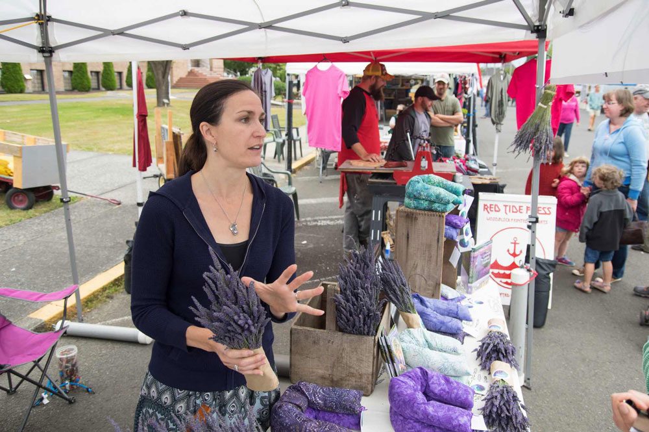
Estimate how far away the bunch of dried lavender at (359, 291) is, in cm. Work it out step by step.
Opposite edges: (356, 249), (363, 335)
Real size ~ 34.8 cm
Size in the image = sqrt((363 - 356)**2 + (335 - 249)**2) = 86 px
Focal length ~ 500 px
Depth = focal length * real size / size in the image = 500 * 34.8 / 86 = 202.3 cm
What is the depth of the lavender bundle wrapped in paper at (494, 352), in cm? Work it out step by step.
Opposite edges: (476, 351), (516, 351)
Real size ~ 18.7 cm
Size in the image = 516 - 476 = 40 px
Depth = focal length * real size / size in the image = 500 * 18.7 / 40 = 233.8 cm
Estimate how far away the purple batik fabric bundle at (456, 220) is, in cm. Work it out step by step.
Opposite edges: (445, 216), (468, 222)
Real size ~ 14.5 cm
Size in the image = sqrt((468 - 445)**2 + (222 - 216)**2) = 24 px
Depth = focal length * real size / size in the image = 500 * 14.5 / 24 = 302.1 cm
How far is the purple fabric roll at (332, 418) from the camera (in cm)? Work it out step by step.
Opposite edges: (305, 414), (360, 421)
Real size ~ 21.0 cm
Size in the image = sqrt((360 - 305)**2 + (421 - 414)**2) = 55 px
Depth = focal length * real size / size in the image = 500 * 21.0 / 55 = 190.9 cm
